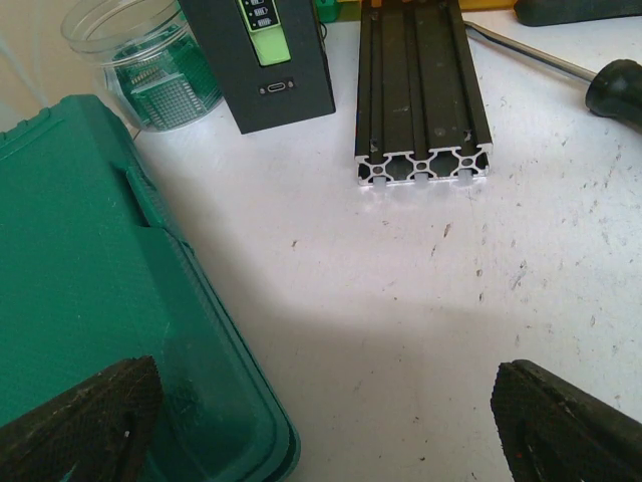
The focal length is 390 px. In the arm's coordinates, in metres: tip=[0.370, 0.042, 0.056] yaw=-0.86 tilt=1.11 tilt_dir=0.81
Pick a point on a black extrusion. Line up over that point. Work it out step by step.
Black extrusion: at (422, 125)
Spot straight below the gripper: (359, 428)
Offset right in the picture: about 0.039 m
Offset up in the picture: about 0.122 m
Picture right, in the arm's axes = (cos(yaw), sin(yaw)) = (cos(-0.86), sin(-0.86)) = (0.652, -0.758)
Picture up, in the arm's axes = (-sin(yaw), cos(yaw)) = (0.758, 0.652)
Move = offset right * picture right + offset up * picture up = 0.039 * (0.652, -0.758) + 0.122 * (0.758, 0.652) = (0.118, 0.050) m
New position = tip + move = (0.370, 0.042) + (0.118, 0.050) = (0.488, 0.092) m
Length of the move = sqrt(0.118^2 + 0.050^2) = 0.128 m
Lined up to begin with (within 0.02 m)? 0.128 >= 0.02, so no
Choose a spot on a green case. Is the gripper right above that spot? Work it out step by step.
Green case: at (105, 285)
Spot straight below the gripper: (359, 428)
Offset right in the picture: about -0.077 m
Offset up in the picture: about 0.037 m
Picture right, in the arm's axes = (cos(yaw), sin(yaw)) = (cos(-0.86), sin(-0.86)) = (0.652, -0.758)
Picture up, in the arm's axes = (-sin(yaw), cos(yaw)) = (0.758, 0.652)
Move = offset right * picture right + offset up * picture up = -0.077 * (0.652, -0.758) + 0.037 * (0.758, 0.652) = (-0.022, 0.082) m
New position = tip + move = (0.370, 0.042) + (-0.022, 0.082) = (0.348, 0.124) m
Length of the move = sqrt((-0.022)^2 + 0.082^2) = 0.085 m
Lined up (within 0.02 m)? 0.085 >= 0.02, so no
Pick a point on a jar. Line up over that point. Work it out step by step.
Jar: at (143, 52)
Spot straight below the gripper: (359, 428)
Offset right in the picture: about -0.104 m
Offset up in the picture: about 0.187 m
Picture right, in the arm's axes = (cos(yaw), sin(yaw)) = (cos(-0.86), sin(-0.86)) = (0.652, -0.758)
Picture up, in the arm's axes = (-sin(yaw), cos(yaw)) = (0.758, 0.652)
Move = offset right * picture right + offset up * picture up = -0.104 * (0.652, -0.758) + 0.187 * (0.758, 0.652) = (0.074, 0.201) m
New position = tip + move = (0.370, 0.042) + (0.074, 0.201) = (0.444, 0.243) m
Length of the move = sqrt(0.074^2 + 0.201^2) = 0.214 m
Lined up to begin with (within 0.02 m)? 0.214 >= 0.02, so no
